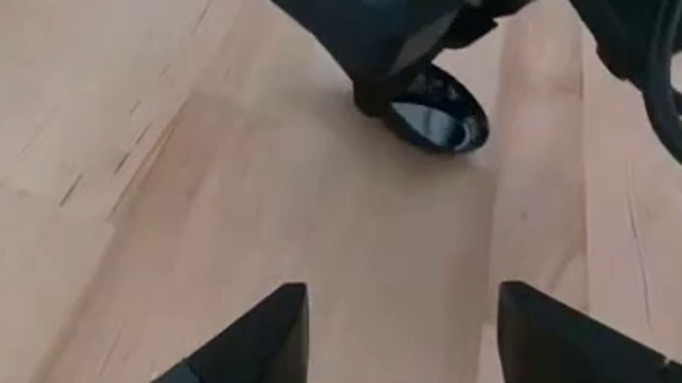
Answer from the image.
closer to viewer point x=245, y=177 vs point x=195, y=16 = Point x=245, y=177
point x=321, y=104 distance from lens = 28.4 cm
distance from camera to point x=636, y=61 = 18.8 cm
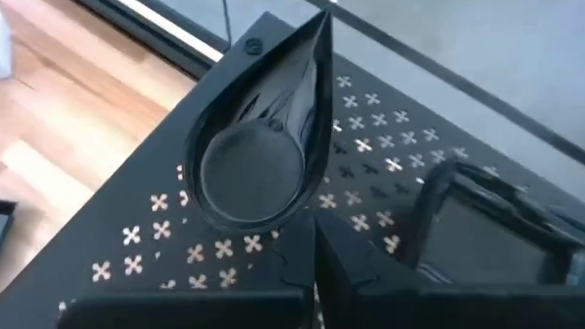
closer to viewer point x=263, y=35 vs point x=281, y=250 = Point x=281, y=250
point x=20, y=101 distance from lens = 27.2 cm
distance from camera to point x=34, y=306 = 10.8 cm
